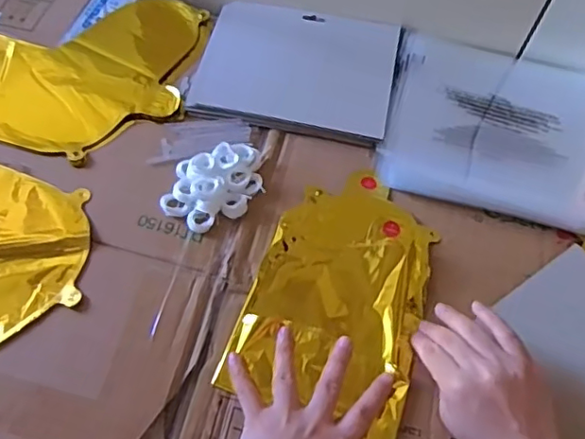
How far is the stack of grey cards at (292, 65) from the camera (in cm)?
62.3
